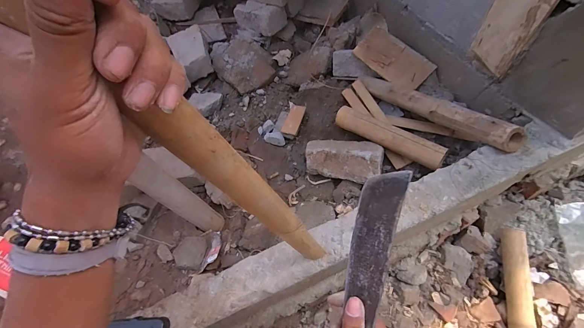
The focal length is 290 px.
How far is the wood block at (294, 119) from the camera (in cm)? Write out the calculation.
Edge pixels: (298, 105), (287, 135)
True size ≈ 8.7 cm
Size in pixels = sqrt((298 - 287)^2 + (135 - 105)^2) = 32 px
Depth = focal length * true size / size in pixels = 290 * 8.7 / 32 = 78.8 cm
